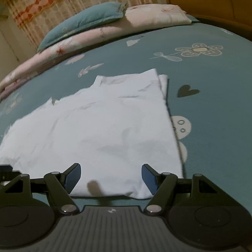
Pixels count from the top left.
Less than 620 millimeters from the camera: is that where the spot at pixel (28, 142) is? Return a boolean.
true
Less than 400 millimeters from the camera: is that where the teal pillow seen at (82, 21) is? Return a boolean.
false
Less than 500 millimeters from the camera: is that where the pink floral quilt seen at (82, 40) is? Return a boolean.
false
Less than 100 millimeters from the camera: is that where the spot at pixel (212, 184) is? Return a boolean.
true
